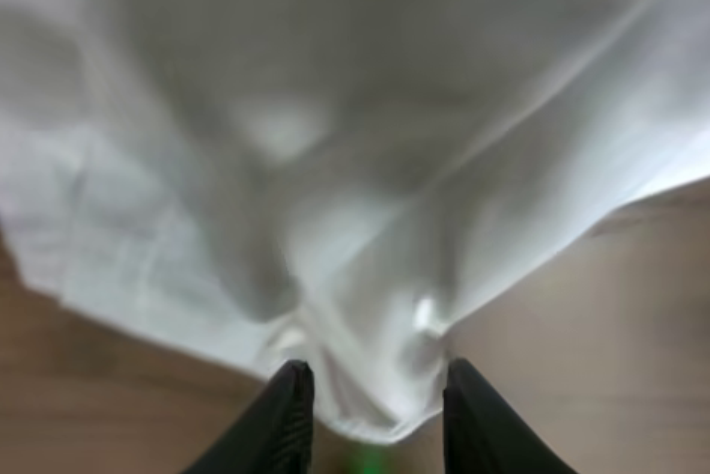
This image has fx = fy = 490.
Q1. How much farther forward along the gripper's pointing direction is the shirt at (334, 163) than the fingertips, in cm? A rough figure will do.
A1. Roughly 3 cm.

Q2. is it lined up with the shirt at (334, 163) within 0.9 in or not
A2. Nope.

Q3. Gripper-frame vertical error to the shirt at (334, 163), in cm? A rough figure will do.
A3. Up: 3 cm.

